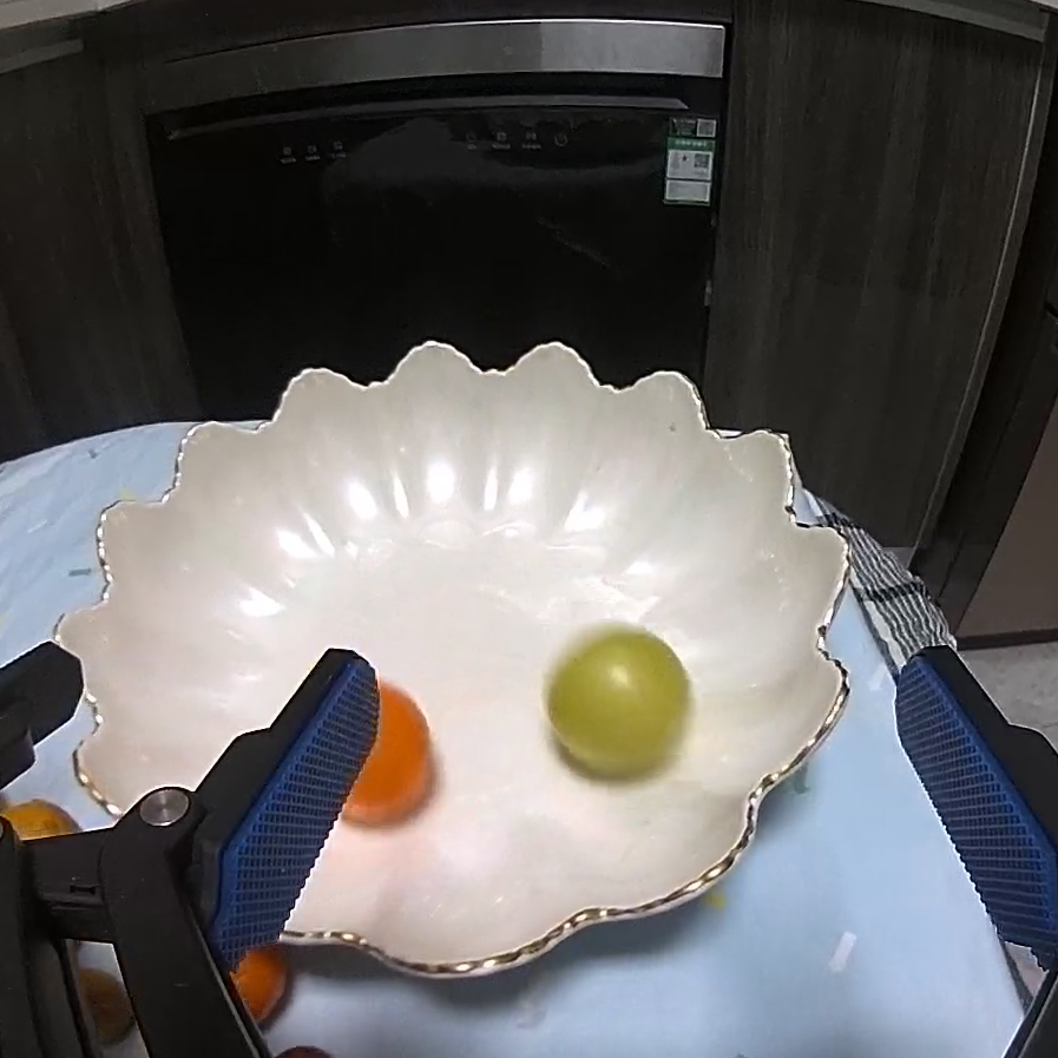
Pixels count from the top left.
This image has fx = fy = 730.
**Question:** Seen from the camera, which direction should I sweep my arm to get from the green fruit seen at <616, 692> over to the small orange seen at <393, 783>: right or left?
**Answer:** left

**Question:** Keeping the green fruit seen at <616, 692> visible while masking the small orange seen at <393, 783>, from which side of the image should a card slide in: left or right?
**Answer:** left

